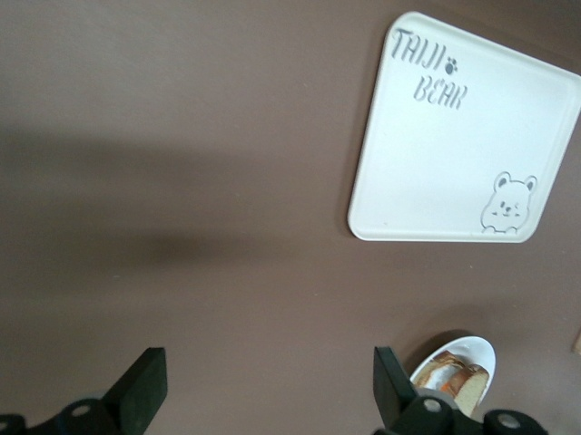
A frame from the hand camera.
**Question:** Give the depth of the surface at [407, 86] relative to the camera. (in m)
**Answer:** 0.411 metres.

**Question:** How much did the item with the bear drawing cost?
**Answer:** Can't tell from the photo.

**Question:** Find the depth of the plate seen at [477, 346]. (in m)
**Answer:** 0.595 metres.

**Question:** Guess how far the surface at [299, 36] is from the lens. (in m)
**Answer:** 0.345 metres.

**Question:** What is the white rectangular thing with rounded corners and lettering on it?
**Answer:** A tray.

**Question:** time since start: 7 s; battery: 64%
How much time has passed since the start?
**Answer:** 7 s

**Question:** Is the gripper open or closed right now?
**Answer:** Open.

